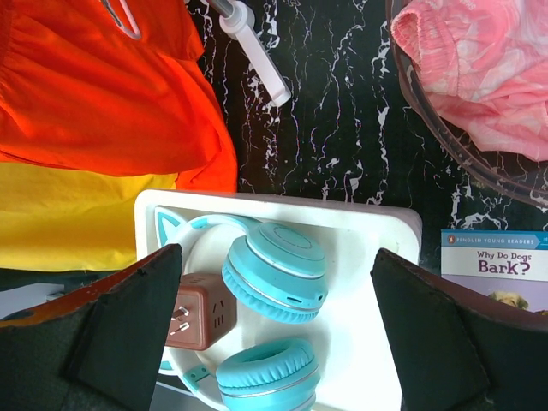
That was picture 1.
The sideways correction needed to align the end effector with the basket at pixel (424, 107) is 0.17m right.
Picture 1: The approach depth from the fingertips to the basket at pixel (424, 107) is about 0.26m.
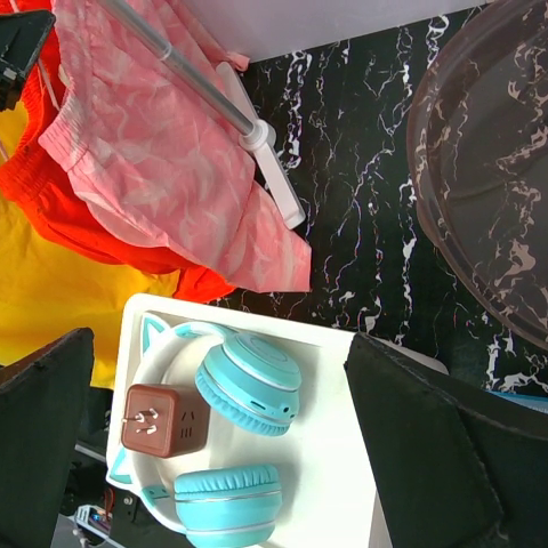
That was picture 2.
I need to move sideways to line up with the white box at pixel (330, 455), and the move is 0.09m right.
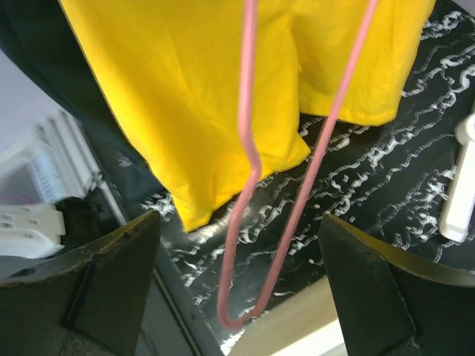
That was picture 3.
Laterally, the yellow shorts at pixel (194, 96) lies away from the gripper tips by 0.04m left.
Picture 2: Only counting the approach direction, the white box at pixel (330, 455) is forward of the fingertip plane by 0.04m.
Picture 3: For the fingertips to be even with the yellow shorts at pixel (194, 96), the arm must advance 0.17m.
